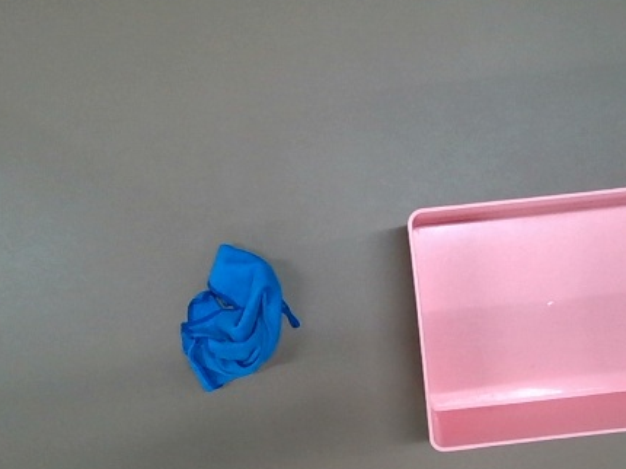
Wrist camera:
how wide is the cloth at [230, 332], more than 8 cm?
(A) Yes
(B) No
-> A
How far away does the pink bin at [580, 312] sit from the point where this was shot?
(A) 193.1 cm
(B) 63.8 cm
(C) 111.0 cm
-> B
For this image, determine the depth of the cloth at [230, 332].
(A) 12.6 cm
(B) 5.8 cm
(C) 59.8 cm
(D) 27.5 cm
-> C
